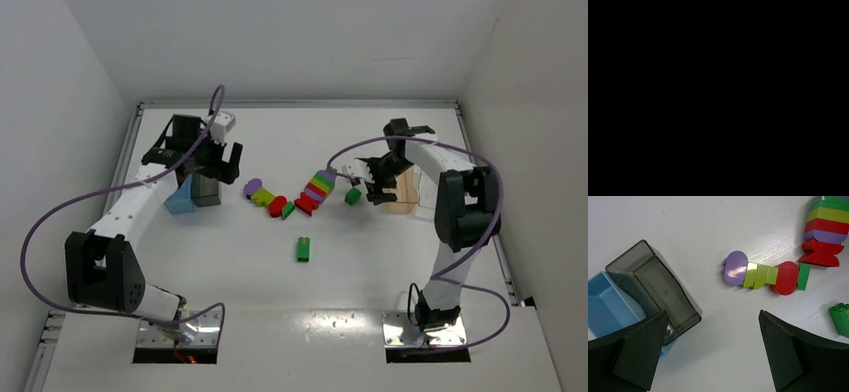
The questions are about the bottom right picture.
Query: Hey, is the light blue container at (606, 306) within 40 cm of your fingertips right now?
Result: Yes
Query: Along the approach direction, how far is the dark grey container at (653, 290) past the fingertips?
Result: 13.0 cm
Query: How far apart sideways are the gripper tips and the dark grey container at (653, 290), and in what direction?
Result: Left: 12.5 cm
